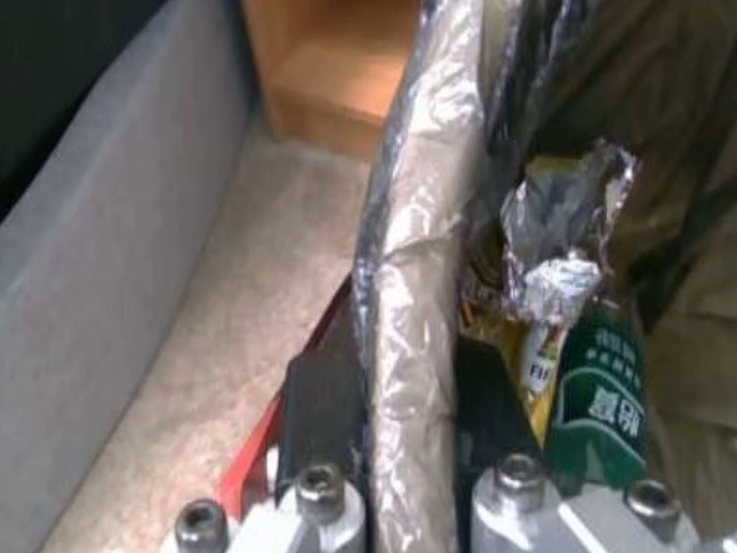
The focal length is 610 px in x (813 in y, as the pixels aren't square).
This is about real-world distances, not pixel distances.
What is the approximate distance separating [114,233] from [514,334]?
1.298 ft

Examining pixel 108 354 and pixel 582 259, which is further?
pixel 108 354

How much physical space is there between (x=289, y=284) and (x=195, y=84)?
0.552 feet

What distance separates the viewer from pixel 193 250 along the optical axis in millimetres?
613

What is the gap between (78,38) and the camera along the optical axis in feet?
1.437

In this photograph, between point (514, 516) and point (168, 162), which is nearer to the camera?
point (514, 516)

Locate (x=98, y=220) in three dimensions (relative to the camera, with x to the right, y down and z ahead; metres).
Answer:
(-0.214, -0.033, 0.472)

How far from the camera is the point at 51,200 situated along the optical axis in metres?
0.438

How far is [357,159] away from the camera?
667mm

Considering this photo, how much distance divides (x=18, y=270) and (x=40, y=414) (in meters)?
0.095

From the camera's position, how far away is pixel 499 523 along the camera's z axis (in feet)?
0.307

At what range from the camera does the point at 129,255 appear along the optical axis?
0.515 metres

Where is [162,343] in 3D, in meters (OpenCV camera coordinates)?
(-0.201, 0.049, 0.583)

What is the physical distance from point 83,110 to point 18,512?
245 millimetres

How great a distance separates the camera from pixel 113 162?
1.568 ft

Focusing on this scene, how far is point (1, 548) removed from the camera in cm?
46.0

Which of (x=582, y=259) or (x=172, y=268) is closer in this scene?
(x=582, y=259)

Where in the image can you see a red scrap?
[264, 447]
